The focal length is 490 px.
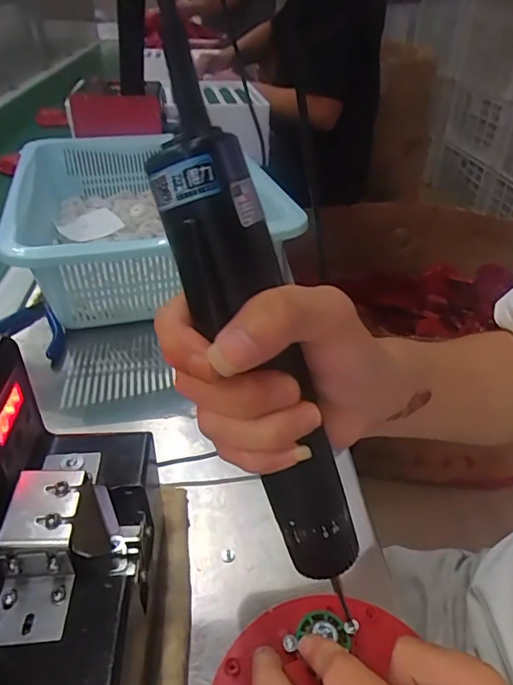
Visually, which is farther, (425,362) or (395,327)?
(395,327)

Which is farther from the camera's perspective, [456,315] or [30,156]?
[456,315]

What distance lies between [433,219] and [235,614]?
1262 mm

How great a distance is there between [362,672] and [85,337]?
1.256 ft

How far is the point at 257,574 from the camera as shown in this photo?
32.0 cm

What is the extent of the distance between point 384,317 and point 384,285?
0.111 metres

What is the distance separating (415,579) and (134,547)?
308mm

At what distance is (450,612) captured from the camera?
402mm

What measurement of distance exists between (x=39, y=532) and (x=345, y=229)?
1195 mm

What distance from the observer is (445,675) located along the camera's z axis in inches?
8.27

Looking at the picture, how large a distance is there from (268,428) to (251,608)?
181mm

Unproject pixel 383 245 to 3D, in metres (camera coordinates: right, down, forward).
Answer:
(0.346, -0.264, 1.338)

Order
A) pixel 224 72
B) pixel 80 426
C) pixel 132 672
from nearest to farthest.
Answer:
pixel 132 672 → pixel 80 426 → pixel 224 72

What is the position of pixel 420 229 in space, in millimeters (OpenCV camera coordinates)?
(451, -310, 1348)

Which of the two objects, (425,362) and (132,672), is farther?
(425,362)

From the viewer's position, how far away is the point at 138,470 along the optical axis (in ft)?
0.804

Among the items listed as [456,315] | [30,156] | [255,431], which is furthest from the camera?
[456,315]

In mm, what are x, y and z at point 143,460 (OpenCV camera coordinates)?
(-58, 60, 249)

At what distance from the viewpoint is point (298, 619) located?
266 millimetres

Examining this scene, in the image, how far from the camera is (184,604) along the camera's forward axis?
27.0 centimetres

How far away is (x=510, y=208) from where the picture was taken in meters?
1.986

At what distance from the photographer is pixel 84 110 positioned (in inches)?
26.05

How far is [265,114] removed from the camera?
84.9 centimetres
